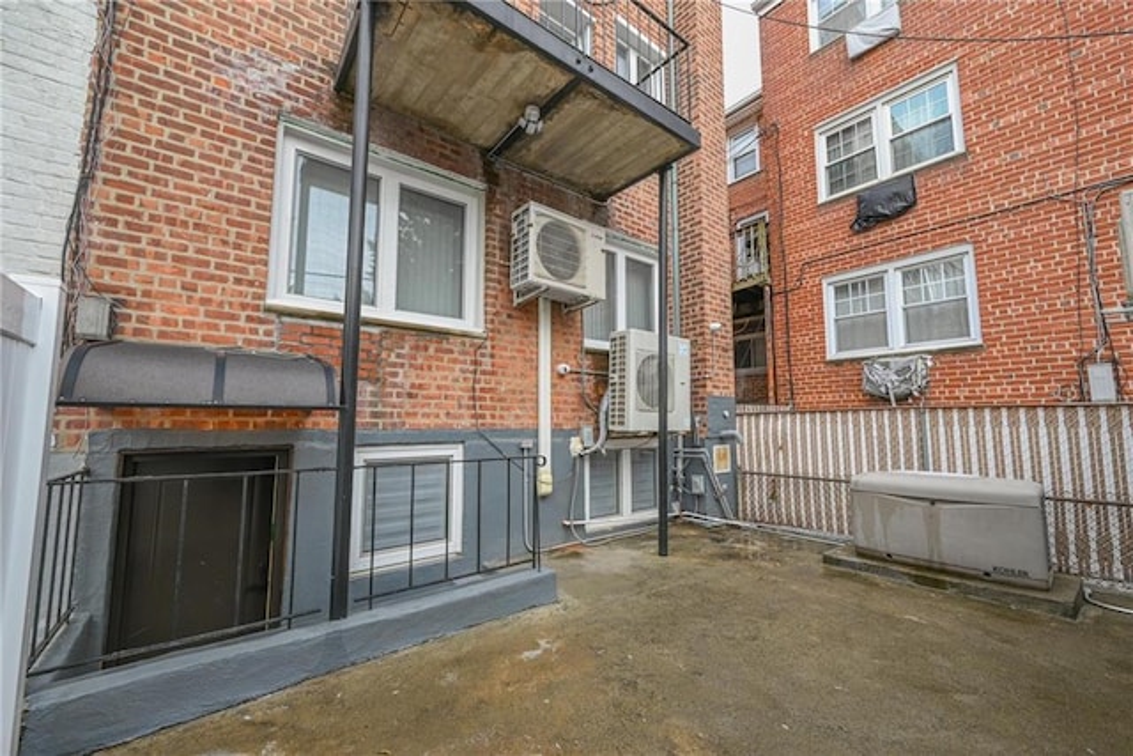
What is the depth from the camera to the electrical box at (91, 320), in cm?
263.9
